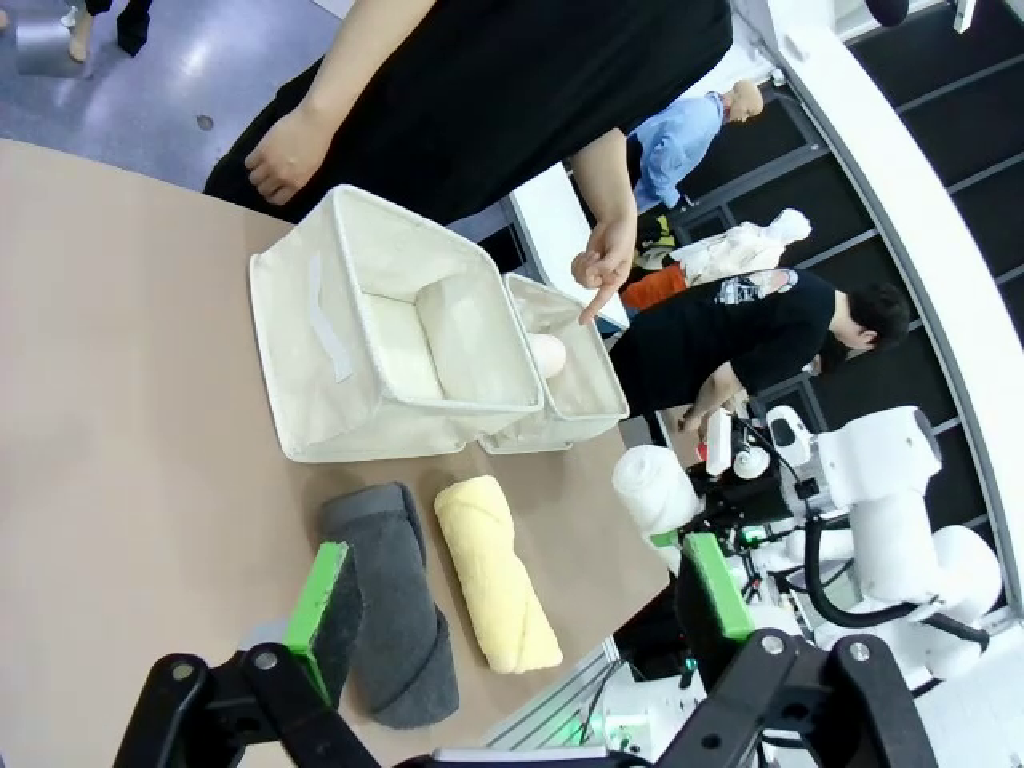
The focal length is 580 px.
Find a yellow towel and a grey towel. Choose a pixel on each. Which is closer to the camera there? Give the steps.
Yellow towel: pixel (517, 639), depth ≈ 56.3 cm
Grey towel: pixel (404, 668), depth ≈ 41.8 cm
Comparison: 41.8 < 56.3
Answer: grey towel
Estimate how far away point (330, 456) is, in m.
0.517
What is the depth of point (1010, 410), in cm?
321.0
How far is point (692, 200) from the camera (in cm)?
508.3
